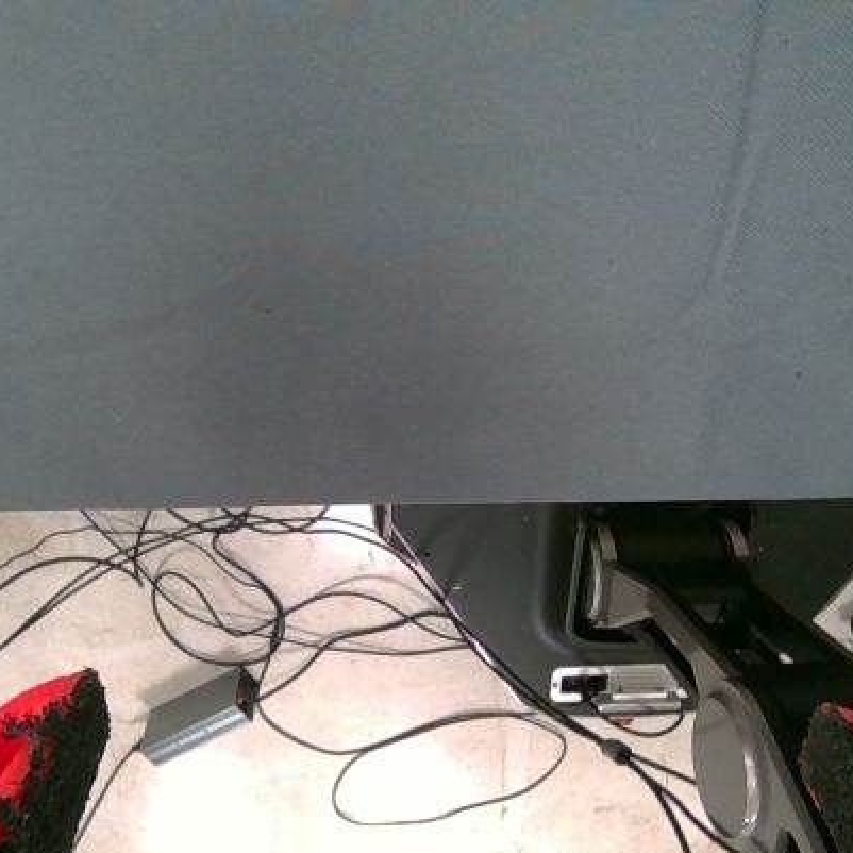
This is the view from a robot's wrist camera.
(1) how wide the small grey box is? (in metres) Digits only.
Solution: 0.09
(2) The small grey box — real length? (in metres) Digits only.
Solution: 0.22
